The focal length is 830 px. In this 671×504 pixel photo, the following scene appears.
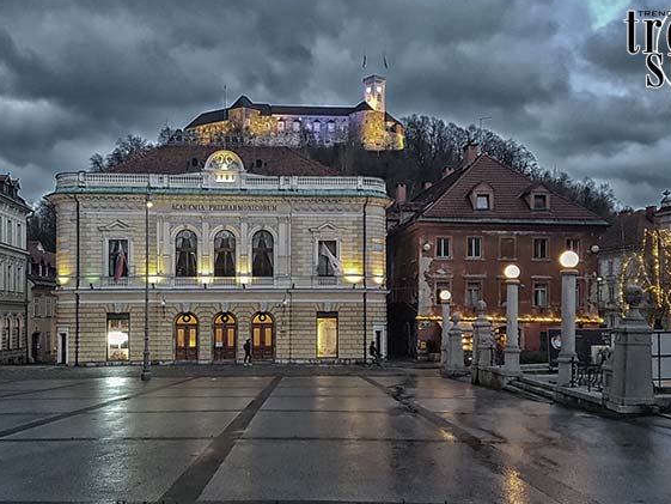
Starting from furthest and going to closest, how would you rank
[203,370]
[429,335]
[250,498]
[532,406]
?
[429,335] > [203,370] > [532,406] > [250,498]

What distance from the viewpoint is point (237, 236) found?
5170 cm

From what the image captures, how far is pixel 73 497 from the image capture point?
10483 millimetres

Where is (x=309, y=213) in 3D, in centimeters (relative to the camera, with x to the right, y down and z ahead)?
(-167, -241, 5224)

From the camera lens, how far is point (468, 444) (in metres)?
15.1

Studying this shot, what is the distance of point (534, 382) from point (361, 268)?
26226 millimetres

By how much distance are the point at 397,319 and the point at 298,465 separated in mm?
48696

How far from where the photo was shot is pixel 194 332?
2009 inches

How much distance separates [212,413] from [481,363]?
1440 centimetres

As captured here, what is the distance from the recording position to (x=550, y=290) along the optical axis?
54.1 metres

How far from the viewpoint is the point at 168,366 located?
157ft

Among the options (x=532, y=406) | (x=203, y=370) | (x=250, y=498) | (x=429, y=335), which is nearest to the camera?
(x=250, y=498)

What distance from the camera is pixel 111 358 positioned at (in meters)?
49.7

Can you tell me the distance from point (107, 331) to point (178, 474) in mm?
39703

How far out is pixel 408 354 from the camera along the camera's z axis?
5789cm

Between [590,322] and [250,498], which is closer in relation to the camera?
[250,498]

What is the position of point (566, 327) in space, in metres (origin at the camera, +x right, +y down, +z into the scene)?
(6.63, 2.17, 24.11)

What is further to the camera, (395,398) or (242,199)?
(242,199)

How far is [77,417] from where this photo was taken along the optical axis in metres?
19.9

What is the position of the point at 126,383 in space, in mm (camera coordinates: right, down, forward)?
(-8698, 5469, 34070)

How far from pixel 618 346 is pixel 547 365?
52.4 feet

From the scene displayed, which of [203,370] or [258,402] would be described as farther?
[203,370]

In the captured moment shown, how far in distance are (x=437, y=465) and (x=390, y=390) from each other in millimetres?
15995
